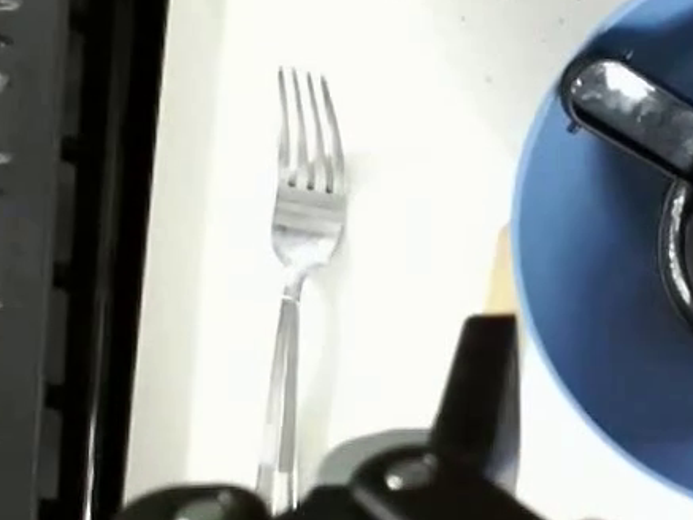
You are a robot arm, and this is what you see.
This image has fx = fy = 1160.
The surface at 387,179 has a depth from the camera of 42.2 cm.
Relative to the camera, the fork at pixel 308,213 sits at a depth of 43.1 cm.
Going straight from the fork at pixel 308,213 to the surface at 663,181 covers 13.7 cm.
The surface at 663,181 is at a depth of 34.8 cm.
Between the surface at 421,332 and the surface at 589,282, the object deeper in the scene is the surface at 421,332.
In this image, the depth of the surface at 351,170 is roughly 42.5 cm.
